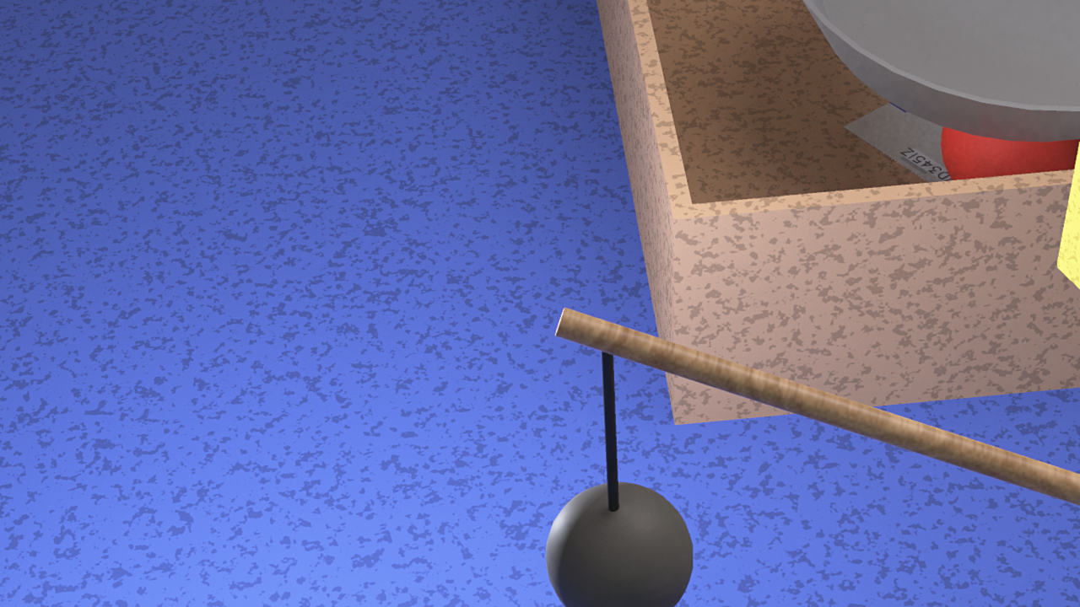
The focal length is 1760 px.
Let me know the depth of the ball located at (619, 550).
about 323 mm

In this image, which is closer: pixel (830, 134) or pixel (687, 385)?
pixel (687, 385)

Estimate the distance between the camera and pixel (906, 335).
about 768 mm

From this vantage point, how far off is pixel (919, 115)?
about 833 mm

